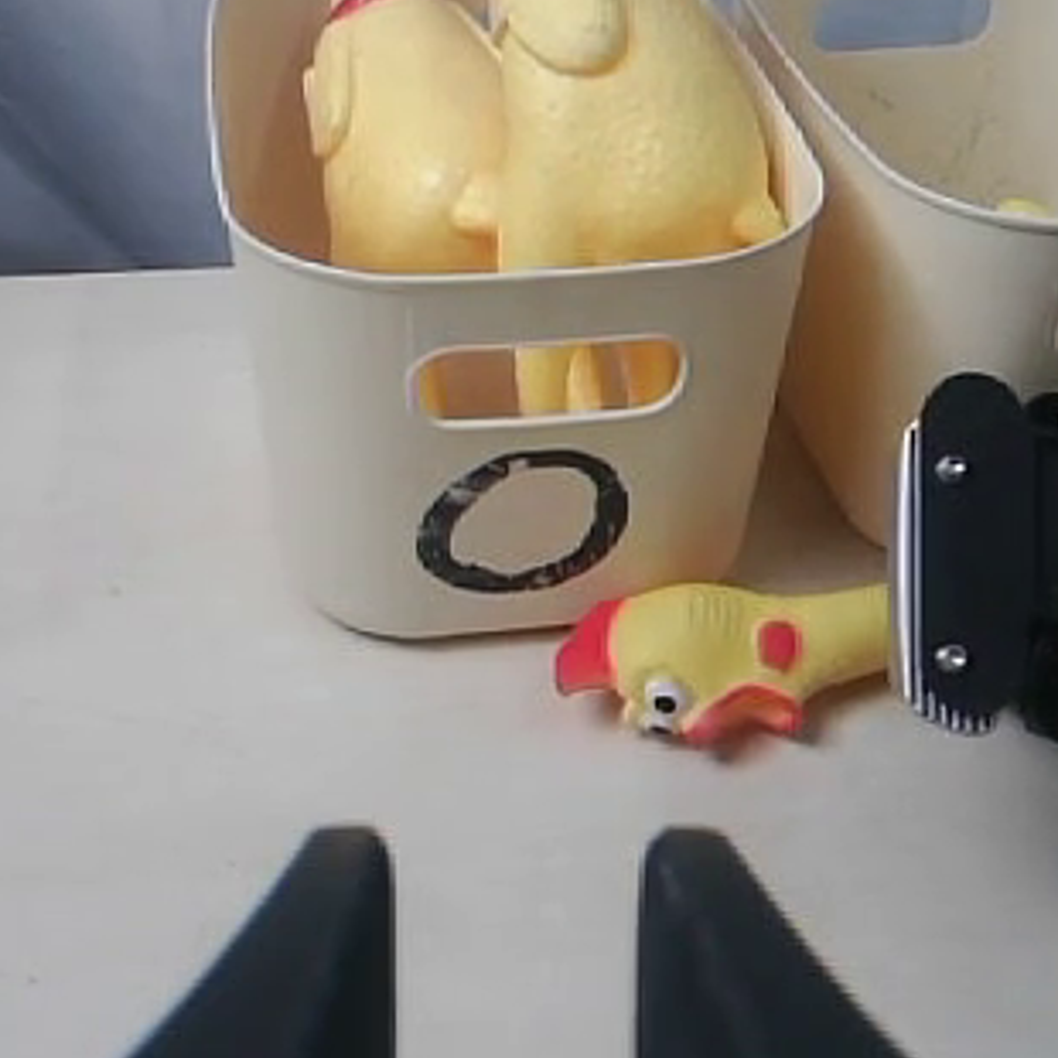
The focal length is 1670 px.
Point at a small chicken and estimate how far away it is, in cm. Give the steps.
Position in the image: (701, 660)
Edge pixels: (723, 585), (723, 742)
Size in pixels = 742 - 585 = 157 px
True size ≈ 4.7 cm
Distance from the camera = focal length · true size / size in pixels = 1670 · 4.7 / 157 = 50.0 cm
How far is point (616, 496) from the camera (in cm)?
50.8
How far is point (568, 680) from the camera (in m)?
0.508
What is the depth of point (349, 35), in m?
0.586
